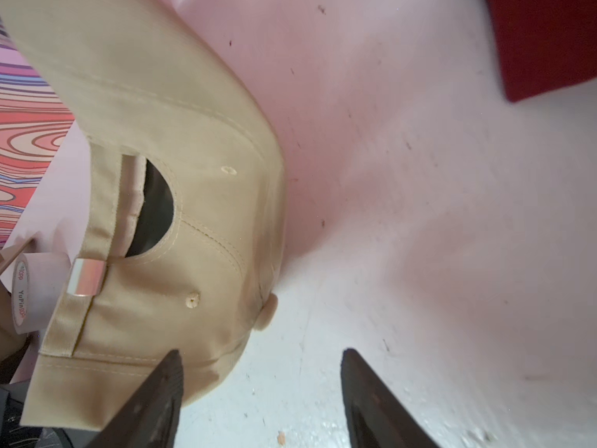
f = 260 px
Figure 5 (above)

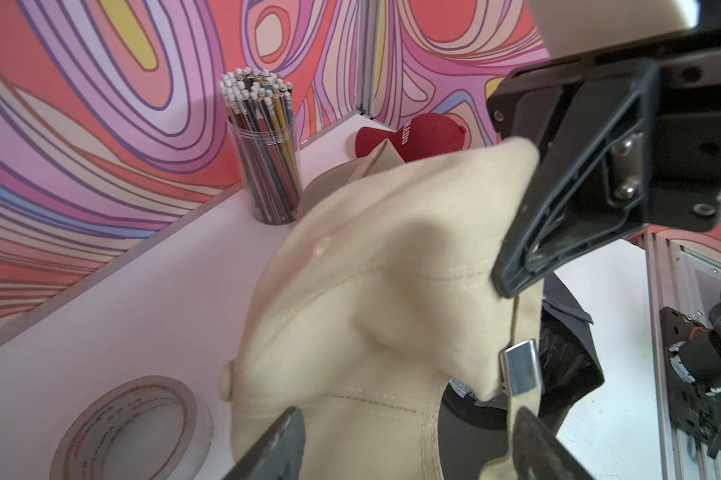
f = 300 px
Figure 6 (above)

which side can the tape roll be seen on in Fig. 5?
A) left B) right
A) left
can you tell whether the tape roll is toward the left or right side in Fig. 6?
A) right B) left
B) left
